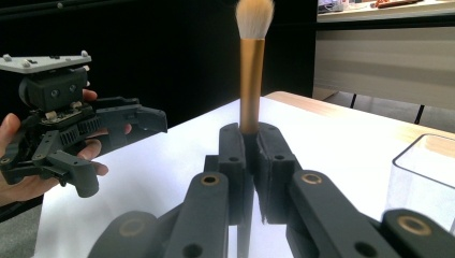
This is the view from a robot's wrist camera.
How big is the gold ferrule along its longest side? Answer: 3.7 cm
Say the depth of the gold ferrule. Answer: 8.6 cm
